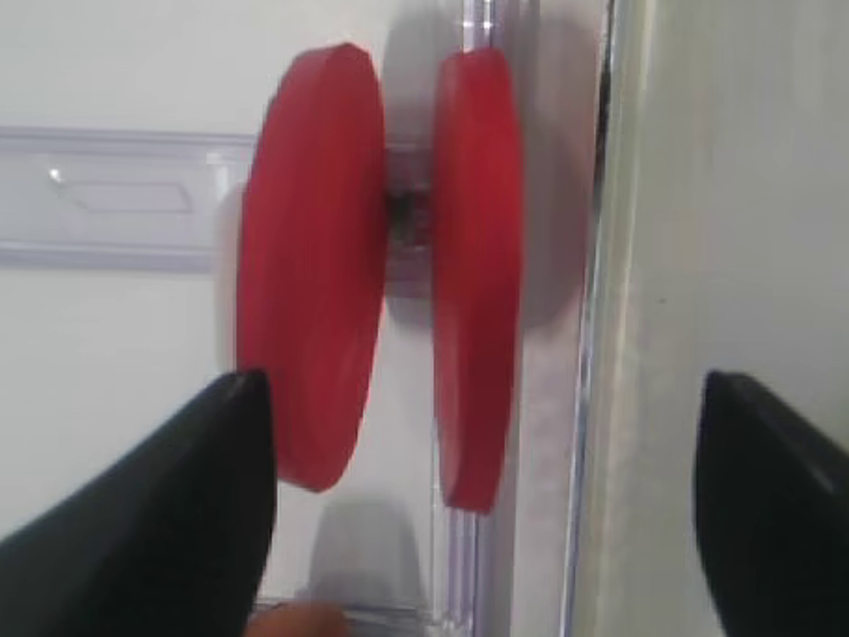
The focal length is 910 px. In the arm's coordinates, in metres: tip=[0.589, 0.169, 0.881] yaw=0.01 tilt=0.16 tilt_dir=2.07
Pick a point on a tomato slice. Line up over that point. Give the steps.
Tomato slice: at (315, 220)
Going straight down, the gripper lands at: (489, 369)
Gap right in the image ≈ -0.027 m
Gap up in the image ≈ 0.019 m
Image right, in the arm's axes = (cos(yaw), sin(yaw)) = (cos(0.01), sin(0.01)) = (1.000, 0.010)
Image up, in the arm's axes = (-sin(yaw), cos(yaw)) = (-0.010, 1.000)
Move = gap right × image right + gap up × image up = -0.027 × (1.000, 0.010) + 0.019 × (-0.010, 1.000) = (-0.027, 0.019) m
New position = tip + move = (0.589, 0.169) + (-0.027, 0.019) = (0.562, 0.188) m
Distance to move = √((-0.027)² + 0.019²) = 0.033 m
Lined up before moving (within 0.02 m)? 0.033 ≥ 0.02, so no
